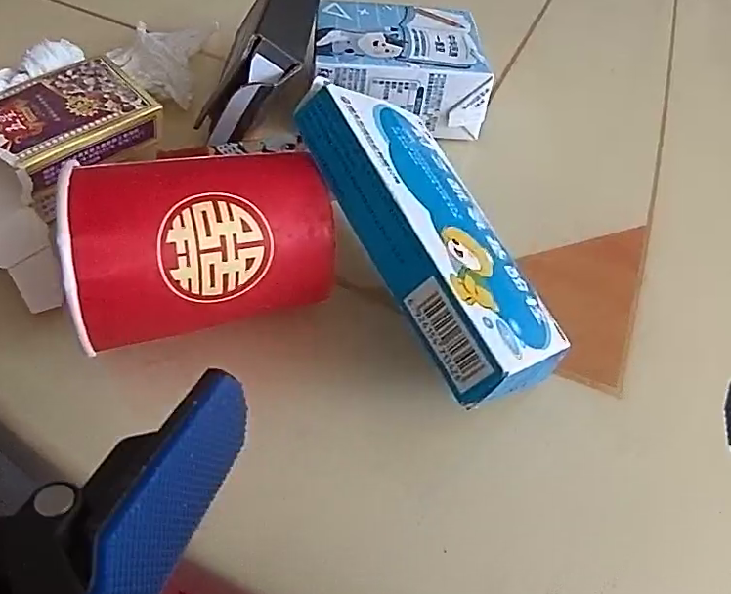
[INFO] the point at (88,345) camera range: 169 mm
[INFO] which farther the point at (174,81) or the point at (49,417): the point at (174,81)
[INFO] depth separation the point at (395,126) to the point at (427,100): 57 mm
